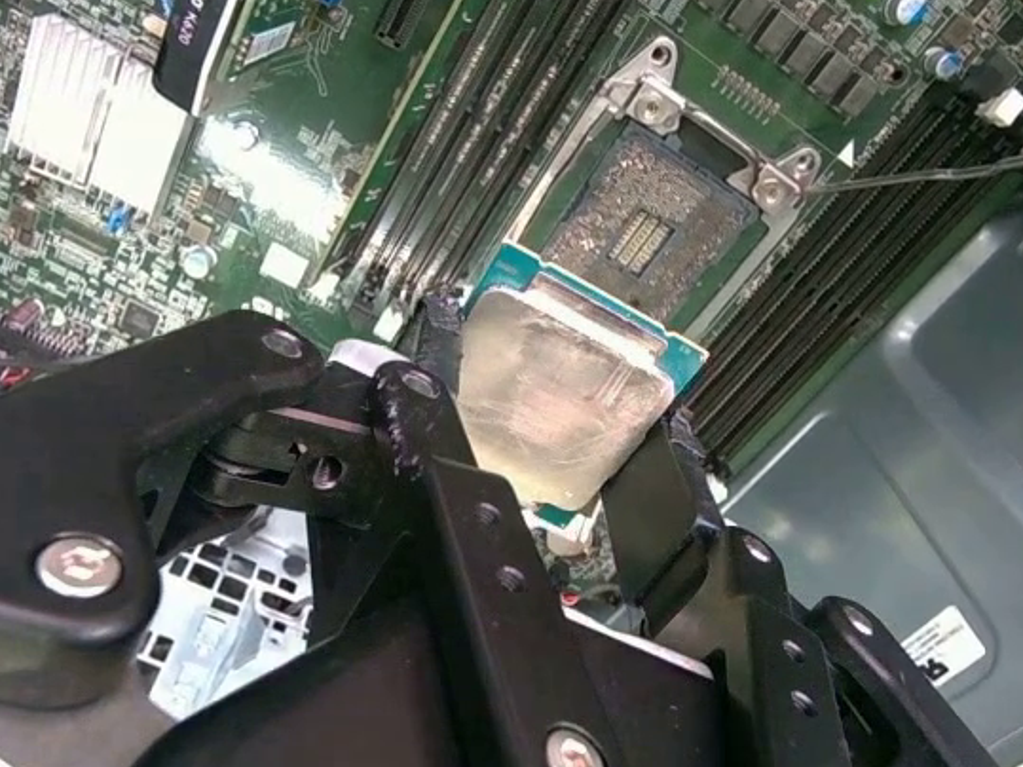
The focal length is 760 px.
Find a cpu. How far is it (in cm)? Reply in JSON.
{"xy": [562, 409], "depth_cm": 14.6}
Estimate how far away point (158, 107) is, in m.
0.212
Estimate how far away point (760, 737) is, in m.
0.077
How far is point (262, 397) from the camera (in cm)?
9.5
